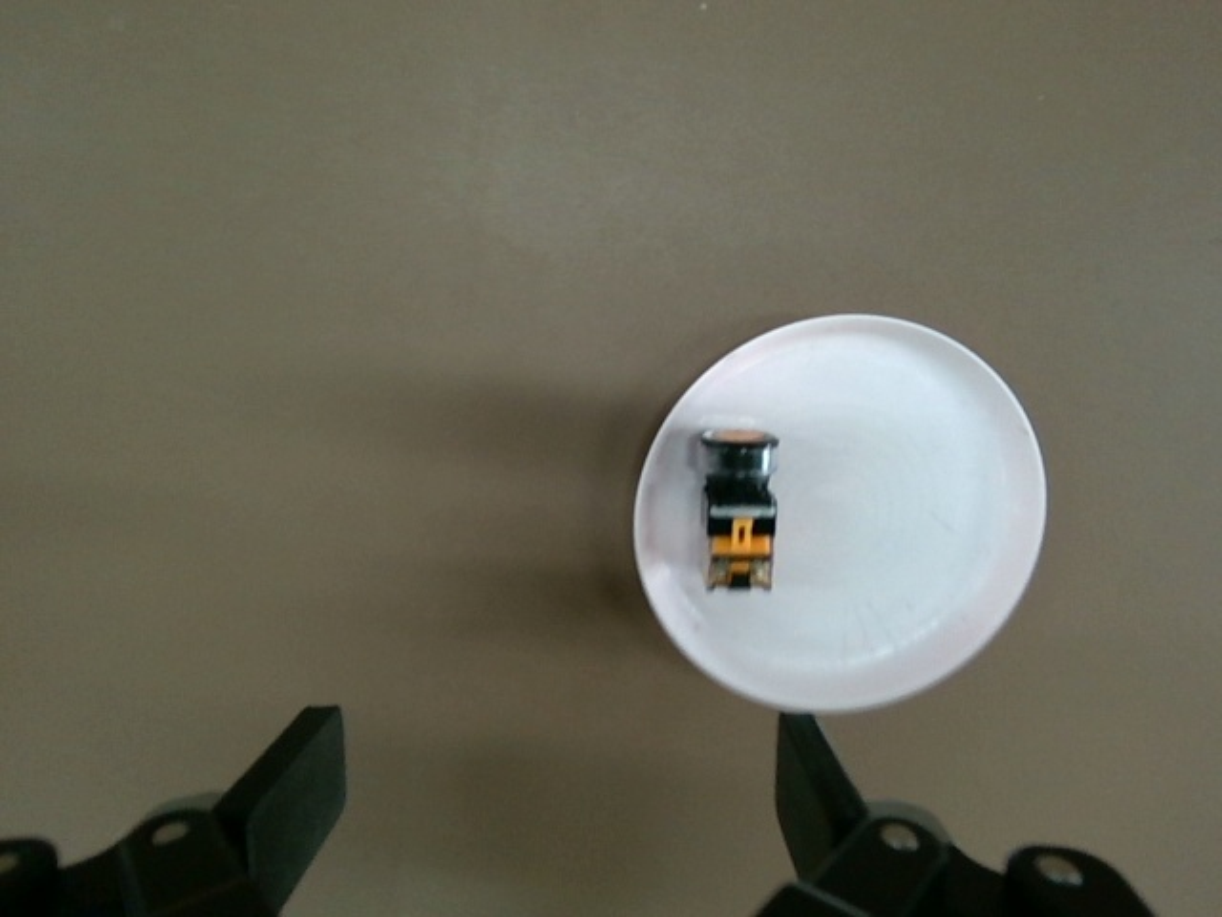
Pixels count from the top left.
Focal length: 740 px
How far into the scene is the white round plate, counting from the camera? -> Approximately 13.4 in
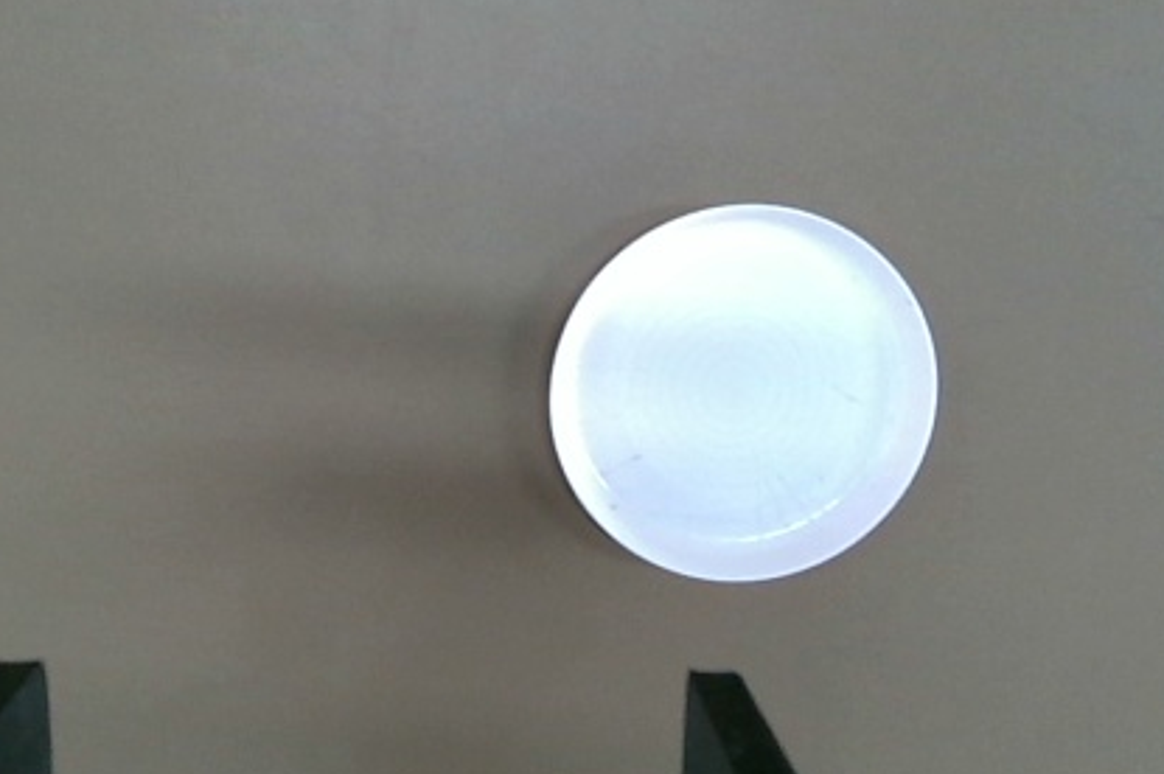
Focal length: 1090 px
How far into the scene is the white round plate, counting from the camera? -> Approximately 20.7 in
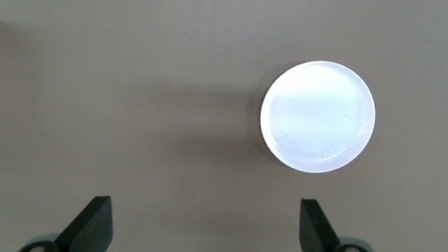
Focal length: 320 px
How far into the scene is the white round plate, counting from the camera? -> Approximately 20.7 in
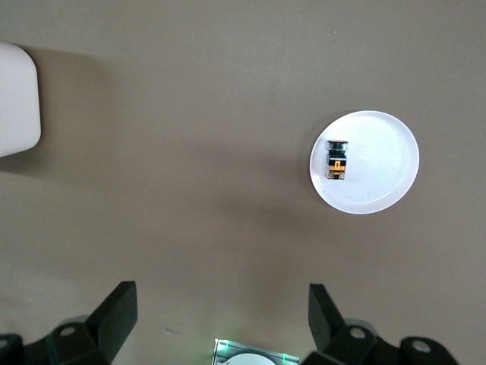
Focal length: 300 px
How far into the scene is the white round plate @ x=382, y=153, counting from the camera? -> Approximately 20.3 in
